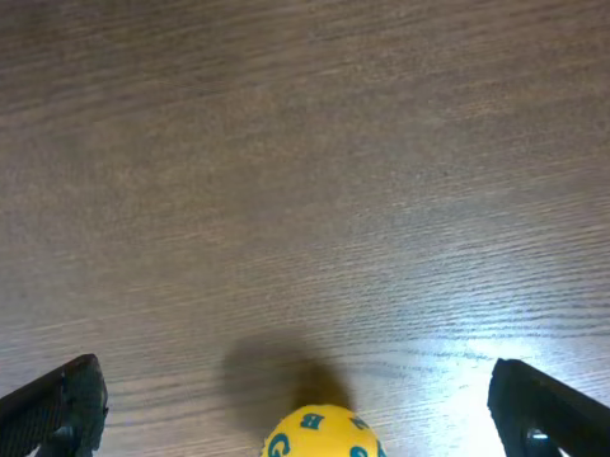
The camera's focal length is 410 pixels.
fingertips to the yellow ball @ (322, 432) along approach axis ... 64 millimetres
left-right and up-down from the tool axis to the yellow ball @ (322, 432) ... right: 9 millimetres, then down: 97 millimetres
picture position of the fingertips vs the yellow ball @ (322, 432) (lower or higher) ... higher
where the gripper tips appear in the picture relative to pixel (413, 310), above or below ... below
